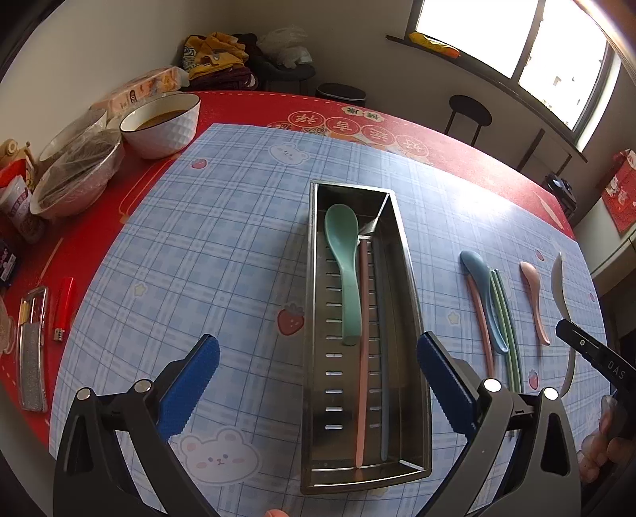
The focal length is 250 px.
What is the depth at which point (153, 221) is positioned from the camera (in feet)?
0.824

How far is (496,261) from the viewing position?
28.8 cm

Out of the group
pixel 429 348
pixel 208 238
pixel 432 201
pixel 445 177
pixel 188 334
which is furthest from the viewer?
pixel 445 177

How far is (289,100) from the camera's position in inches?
18.71

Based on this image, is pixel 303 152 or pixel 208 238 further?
pixel 303 152

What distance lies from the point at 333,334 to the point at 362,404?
68 millimetres

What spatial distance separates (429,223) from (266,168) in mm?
238

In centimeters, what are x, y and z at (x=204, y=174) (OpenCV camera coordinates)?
(-15.8, -12.6, 30.3)

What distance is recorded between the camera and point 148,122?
31.7 centimetres

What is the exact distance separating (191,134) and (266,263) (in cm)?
28.4

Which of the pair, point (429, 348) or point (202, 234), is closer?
point (429, 348)

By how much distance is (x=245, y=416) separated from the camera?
16.3cm

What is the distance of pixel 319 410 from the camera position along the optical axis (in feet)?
0.568

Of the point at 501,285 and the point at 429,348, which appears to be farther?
the point at 501,285

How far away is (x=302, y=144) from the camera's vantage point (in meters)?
0.365

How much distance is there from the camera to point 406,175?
1.175 feet

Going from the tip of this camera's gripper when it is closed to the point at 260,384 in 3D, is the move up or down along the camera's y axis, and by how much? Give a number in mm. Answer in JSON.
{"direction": "down", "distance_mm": 63}

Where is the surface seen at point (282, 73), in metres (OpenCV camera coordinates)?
(-0.136, -0.760, 0.750)

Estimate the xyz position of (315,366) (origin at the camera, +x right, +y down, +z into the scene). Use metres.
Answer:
(-0.001, 0.085, 0.193)

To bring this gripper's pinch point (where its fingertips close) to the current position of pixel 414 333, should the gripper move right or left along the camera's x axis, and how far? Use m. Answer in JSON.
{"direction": "right", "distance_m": 0.080}

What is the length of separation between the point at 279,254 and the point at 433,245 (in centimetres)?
19.1

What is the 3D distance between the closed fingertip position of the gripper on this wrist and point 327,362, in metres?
0.082

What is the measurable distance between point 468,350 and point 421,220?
0.587 feet

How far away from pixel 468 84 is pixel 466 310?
4.137 ft

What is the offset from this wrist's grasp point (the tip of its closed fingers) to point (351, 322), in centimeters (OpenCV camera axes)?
(3.0, 1.4, 6.9)

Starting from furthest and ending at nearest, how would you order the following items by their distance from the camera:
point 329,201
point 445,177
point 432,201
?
point 445,177 → point 432,201 → point 329,201

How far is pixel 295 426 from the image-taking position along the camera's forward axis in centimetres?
16.4
